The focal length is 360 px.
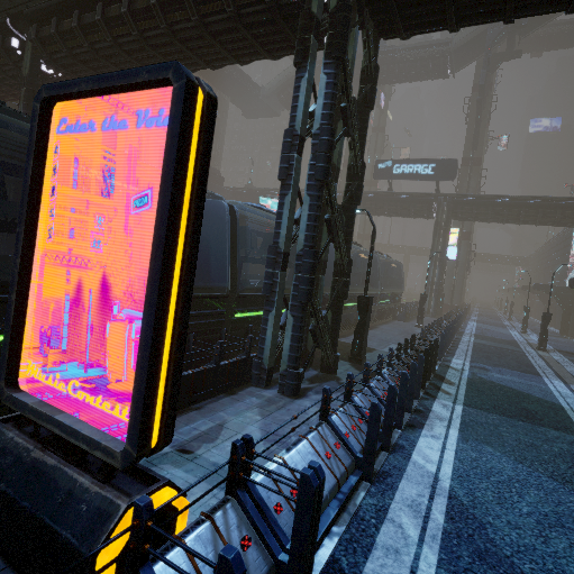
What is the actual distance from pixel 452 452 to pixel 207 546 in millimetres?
5601

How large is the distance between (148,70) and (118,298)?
16.2ft

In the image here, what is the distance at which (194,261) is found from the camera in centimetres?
351

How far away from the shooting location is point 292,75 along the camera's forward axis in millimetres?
47976

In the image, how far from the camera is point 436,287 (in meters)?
35.0

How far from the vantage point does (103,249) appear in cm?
1472

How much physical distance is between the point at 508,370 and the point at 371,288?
32.2ft

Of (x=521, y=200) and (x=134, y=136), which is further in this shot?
(x=134, y=136)

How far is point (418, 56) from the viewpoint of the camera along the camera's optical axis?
3979 centimetres

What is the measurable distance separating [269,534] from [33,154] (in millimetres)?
4872

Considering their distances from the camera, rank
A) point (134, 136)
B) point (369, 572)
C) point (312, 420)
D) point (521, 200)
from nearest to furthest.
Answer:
1. point (369, 572)
2. point (312, 420)
3. point (521, 200)
4. point (134, 136)

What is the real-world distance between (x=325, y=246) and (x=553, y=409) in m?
8.62

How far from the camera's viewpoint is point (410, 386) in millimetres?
8841

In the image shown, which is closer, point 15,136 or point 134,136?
point 15,136

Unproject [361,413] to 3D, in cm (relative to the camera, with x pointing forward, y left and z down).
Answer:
(699, -145, 244)

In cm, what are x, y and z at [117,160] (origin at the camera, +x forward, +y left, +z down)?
(786, 366, -277)

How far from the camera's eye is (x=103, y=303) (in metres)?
7.02

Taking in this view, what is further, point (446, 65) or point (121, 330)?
point (446, 65)

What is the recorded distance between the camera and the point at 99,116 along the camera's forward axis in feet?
104

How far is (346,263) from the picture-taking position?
35.6 ft

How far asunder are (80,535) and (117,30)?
1475cm

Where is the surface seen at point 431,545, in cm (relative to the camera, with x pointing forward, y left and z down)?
(458, -183, 324)

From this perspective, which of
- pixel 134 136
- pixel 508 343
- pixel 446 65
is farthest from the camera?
pixel 446 65
